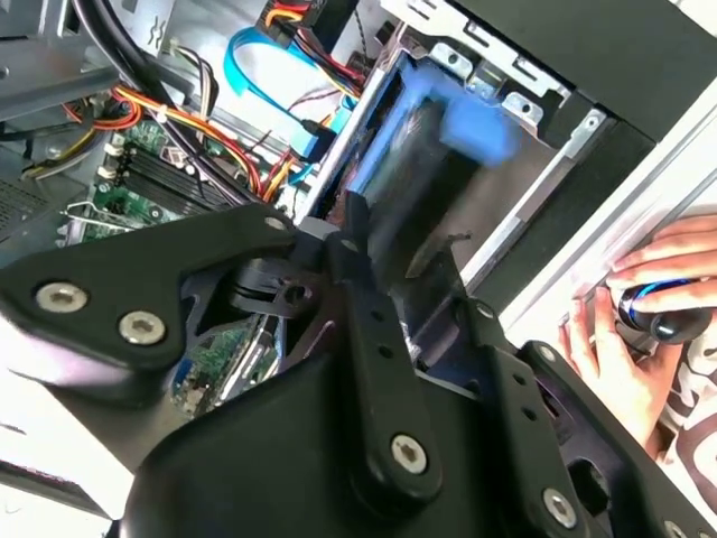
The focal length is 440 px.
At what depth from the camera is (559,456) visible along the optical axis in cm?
7.7

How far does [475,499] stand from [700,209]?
40.0 centimetres

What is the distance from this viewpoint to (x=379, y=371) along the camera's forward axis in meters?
0.076

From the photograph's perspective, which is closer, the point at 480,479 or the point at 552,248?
the point at 480,479

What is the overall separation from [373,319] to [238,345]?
0.332 metres

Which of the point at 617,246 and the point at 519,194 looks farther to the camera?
the point at 617,246

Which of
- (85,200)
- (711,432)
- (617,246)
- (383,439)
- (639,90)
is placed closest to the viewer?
(383,439)

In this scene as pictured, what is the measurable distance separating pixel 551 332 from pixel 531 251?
0.890 feet

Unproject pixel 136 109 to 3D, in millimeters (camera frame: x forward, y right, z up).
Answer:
(288, -145, 103)

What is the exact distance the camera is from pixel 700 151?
0.339 m

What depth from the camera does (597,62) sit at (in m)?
0.154

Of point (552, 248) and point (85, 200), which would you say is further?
point (85, 200)

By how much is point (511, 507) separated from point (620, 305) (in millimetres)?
384

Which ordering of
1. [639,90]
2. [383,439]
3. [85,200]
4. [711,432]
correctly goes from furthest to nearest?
[711,432], [85,200], [639,90], [383,439]

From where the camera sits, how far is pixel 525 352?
117 millimetres

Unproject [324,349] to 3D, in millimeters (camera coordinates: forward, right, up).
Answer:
(91, -7, -17)

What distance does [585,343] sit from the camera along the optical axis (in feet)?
1.315

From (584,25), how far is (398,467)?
158mm

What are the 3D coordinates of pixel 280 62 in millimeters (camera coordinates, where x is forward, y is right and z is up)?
(318, -55, 147)

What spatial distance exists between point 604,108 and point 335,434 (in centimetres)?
15.7

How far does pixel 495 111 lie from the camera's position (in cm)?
17.8

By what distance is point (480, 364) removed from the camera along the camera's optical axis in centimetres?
9.9

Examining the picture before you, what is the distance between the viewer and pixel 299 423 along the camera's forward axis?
0.224 ft
